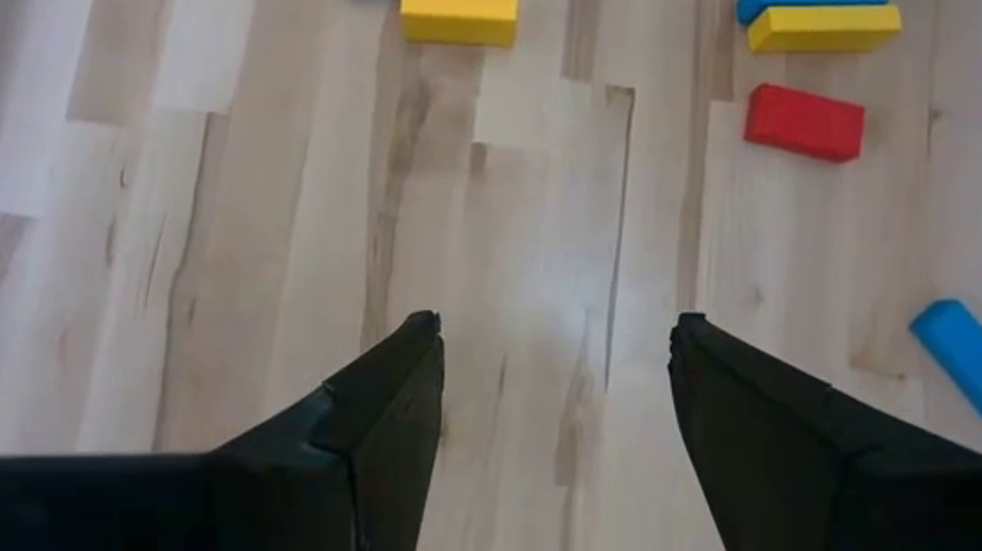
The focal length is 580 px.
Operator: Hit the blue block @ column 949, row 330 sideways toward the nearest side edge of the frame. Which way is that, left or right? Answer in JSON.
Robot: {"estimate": "right"}
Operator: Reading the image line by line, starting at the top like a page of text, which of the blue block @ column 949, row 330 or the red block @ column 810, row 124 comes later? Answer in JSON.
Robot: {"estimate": "the blue block"}
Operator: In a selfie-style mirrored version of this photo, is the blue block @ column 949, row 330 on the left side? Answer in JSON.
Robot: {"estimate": "yes"}
